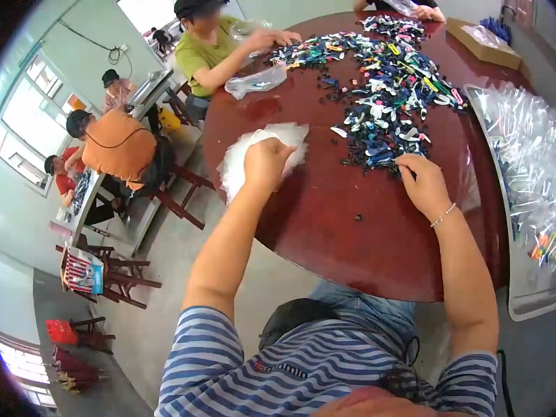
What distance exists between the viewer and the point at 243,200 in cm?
35.1

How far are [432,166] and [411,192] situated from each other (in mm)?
59

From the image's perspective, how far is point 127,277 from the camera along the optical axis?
1.507 m

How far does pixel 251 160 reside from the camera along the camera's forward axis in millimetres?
375

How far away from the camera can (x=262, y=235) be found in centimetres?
42.4

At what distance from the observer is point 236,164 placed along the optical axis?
0.508m

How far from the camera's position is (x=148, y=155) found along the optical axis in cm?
102.5

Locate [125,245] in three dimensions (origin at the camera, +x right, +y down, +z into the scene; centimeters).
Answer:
(-150.3, 35.3, 168.8)

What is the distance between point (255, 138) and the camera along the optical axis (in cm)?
52.3

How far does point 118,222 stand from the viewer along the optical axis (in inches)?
71.34

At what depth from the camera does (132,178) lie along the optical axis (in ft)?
3.232

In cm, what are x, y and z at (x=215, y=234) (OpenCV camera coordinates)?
(-10.2, 4.2, 33.4)

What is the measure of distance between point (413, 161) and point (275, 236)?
0.955ft

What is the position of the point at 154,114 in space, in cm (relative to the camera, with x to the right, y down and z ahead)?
(-140.8, -104.1, 193.6)
